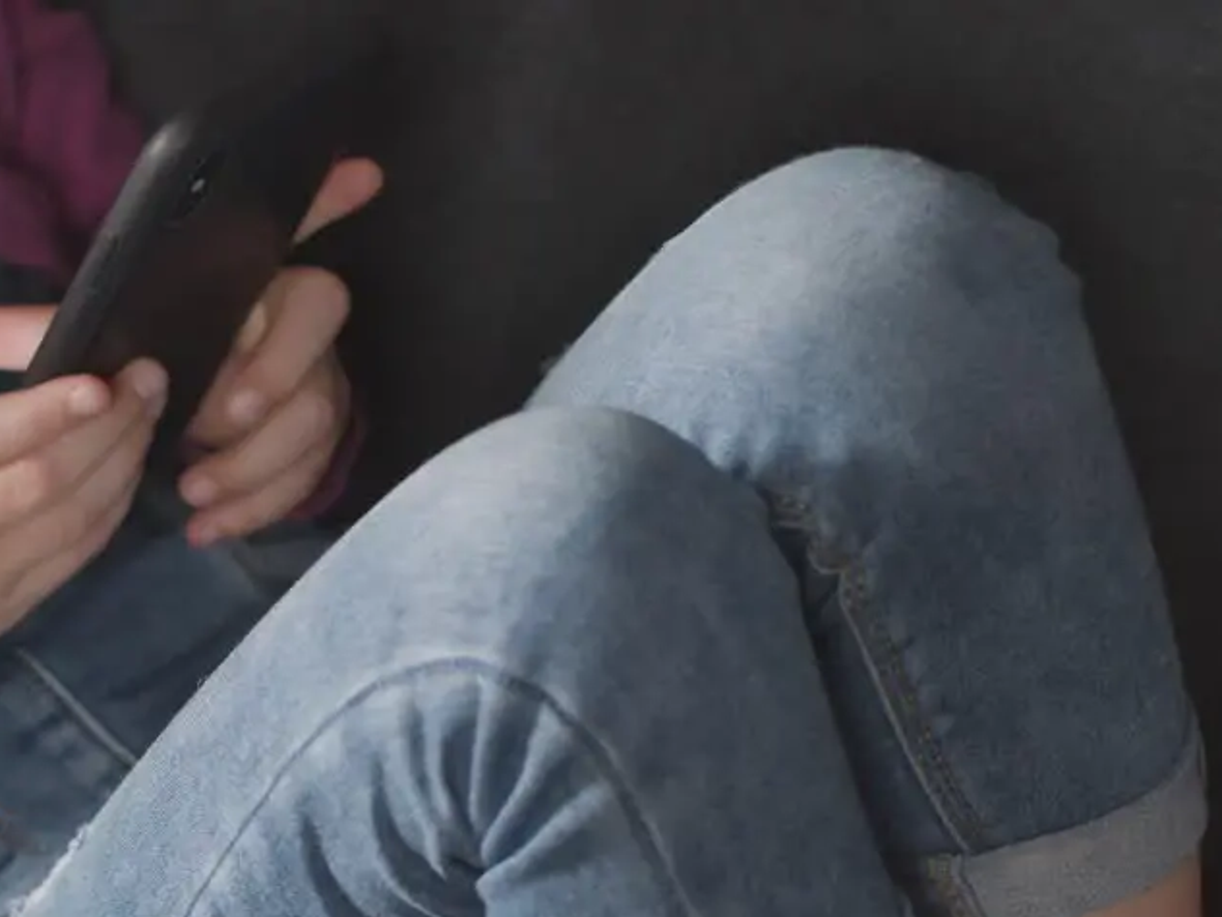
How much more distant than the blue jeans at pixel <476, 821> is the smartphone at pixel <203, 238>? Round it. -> 0.14 m
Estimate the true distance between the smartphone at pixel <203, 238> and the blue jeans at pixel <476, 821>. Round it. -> 0.21 m
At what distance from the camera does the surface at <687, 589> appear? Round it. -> 0.85 m
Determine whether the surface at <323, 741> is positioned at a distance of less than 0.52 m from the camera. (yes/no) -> No
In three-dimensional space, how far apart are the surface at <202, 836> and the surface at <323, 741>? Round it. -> 0.05 m
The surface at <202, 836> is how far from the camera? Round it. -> 0.89 m
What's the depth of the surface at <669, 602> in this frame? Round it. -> 0.84 m
